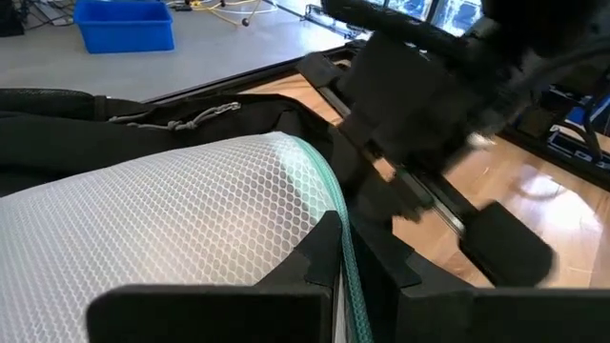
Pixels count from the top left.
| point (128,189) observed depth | 7 in |
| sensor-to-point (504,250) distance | 6 in |
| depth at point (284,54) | 96 in |
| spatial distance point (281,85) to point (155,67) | 72 in |
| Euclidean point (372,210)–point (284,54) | 96 in |
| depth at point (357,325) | 3 in |
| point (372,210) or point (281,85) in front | Point (372,210) |
